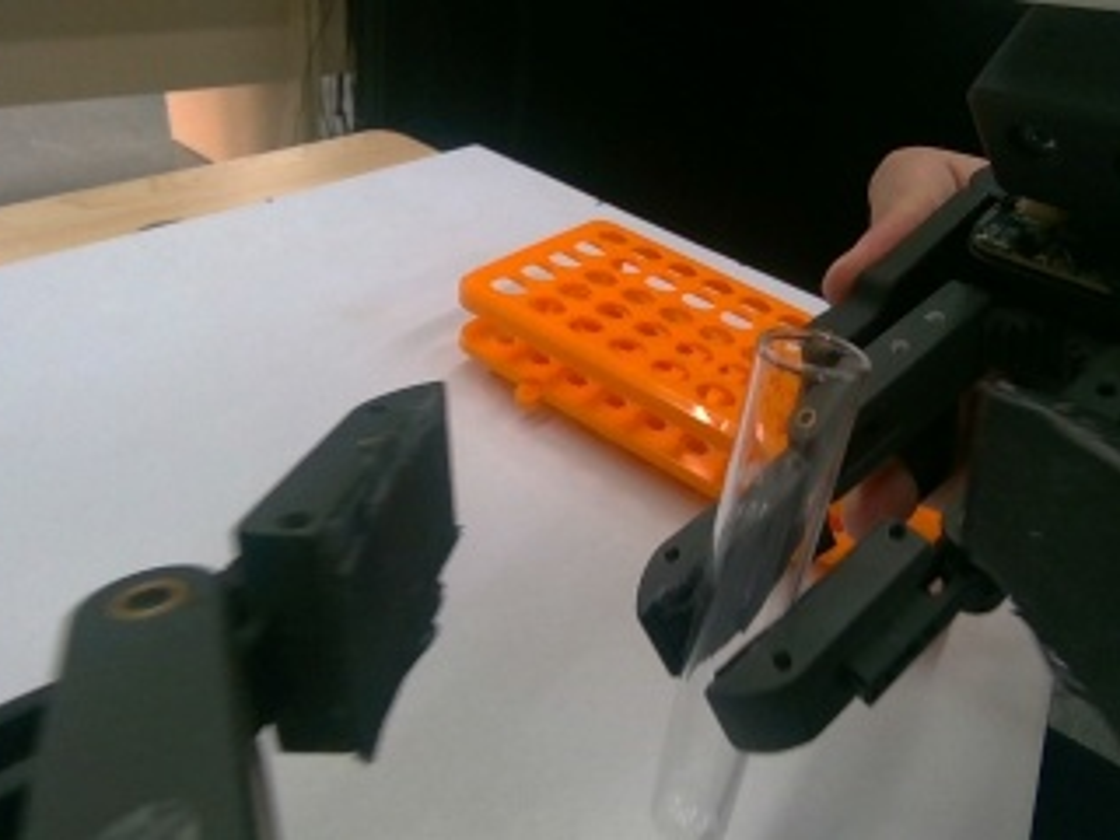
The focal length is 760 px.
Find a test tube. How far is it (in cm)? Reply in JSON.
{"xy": [810, 369], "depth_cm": 10.2}
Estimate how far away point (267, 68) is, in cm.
166.0
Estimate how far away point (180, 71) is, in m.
1.532
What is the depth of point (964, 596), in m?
0.121
